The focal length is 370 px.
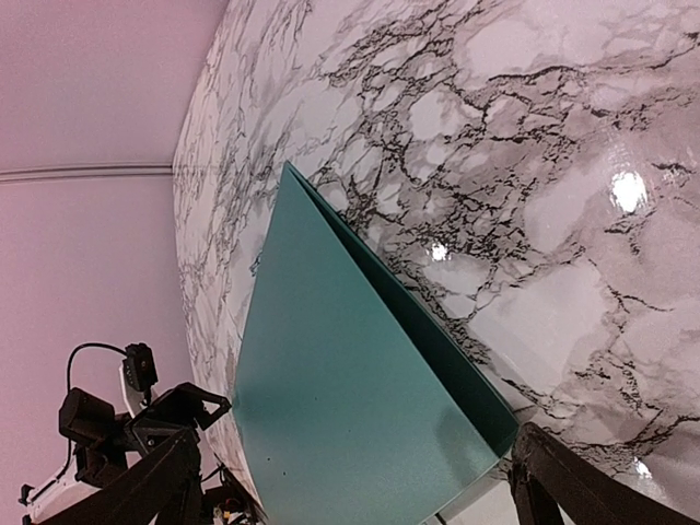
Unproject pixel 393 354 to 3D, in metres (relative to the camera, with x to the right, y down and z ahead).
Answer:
(0.018, 0.040, 0.156)

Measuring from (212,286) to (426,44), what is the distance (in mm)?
445

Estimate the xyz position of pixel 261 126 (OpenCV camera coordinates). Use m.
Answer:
(-0.080, -0.119, 0.311)

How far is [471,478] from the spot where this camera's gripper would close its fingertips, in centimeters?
5.3

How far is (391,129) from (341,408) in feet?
0.48

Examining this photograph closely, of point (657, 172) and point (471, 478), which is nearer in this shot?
point (657, 172)

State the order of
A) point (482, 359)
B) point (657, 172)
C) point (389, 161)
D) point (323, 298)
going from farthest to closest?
point (323, 298) > point (389, 161) > point (482, 359) > point (657, 172)

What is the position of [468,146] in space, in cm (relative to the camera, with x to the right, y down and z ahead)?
(4.5, -4.4, 13.4)

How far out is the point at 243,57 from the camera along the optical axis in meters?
0.36

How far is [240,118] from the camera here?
365 millimetres

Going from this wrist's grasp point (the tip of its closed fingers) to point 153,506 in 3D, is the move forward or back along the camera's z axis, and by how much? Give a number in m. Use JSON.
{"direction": "back", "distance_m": 0.029}

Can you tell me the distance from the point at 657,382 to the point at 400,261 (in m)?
0.12

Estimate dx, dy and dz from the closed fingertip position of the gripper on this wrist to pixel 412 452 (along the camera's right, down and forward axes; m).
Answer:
(0.024, 0.027, 0.048)

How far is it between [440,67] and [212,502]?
2.514 ft

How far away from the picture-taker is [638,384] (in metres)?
0.08

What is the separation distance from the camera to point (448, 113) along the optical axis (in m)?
0.14

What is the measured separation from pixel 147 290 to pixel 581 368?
0.91 meters

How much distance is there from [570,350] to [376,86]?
15.0 centimetres

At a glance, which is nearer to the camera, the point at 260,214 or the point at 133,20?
the point at 260,214

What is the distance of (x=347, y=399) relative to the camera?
18.5 cm

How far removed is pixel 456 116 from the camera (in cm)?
13.7

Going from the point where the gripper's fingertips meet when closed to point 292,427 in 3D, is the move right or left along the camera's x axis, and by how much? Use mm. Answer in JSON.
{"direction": "left", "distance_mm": 44}

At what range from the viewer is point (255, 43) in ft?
1.06

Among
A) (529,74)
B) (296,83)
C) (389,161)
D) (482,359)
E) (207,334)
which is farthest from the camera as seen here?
(207,334)

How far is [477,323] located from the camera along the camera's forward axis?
13.8cm

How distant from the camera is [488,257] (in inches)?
5.19

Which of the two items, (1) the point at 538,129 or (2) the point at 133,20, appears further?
(2) the point at 133,20
